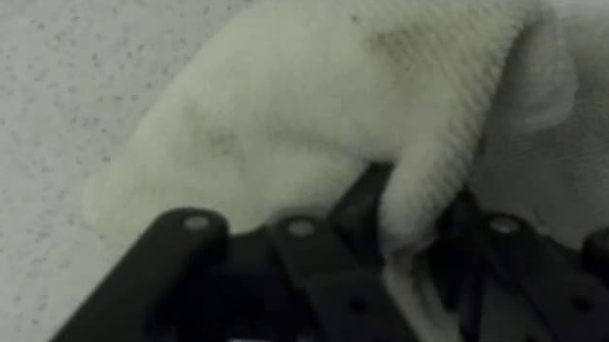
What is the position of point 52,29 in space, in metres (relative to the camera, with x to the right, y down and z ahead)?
(-0.074, -0.041, 0.200)

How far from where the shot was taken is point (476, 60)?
14.6 cm

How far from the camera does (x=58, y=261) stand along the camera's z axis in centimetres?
23.7

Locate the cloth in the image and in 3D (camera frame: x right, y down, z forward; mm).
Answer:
(313,84), at (2, -20, 164)

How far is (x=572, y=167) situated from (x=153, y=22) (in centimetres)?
12.7

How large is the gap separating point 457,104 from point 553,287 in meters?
0.05

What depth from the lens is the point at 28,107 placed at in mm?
211

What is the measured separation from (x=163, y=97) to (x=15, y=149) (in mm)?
56

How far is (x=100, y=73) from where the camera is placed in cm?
20.7

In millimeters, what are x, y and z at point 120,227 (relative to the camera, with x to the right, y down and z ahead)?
(-56, 17, 215)

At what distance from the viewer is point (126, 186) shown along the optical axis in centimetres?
20.8

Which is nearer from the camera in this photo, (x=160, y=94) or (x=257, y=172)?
(x=257, y=172)

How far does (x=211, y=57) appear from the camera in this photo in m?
0.18

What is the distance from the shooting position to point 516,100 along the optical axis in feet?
0.55

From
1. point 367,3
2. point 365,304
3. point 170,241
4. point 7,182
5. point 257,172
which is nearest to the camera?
point 365,304

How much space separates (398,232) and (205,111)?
77mm

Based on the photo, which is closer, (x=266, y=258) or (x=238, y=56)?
(x=266, y=258)

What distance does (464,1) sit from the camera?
0.15 meters
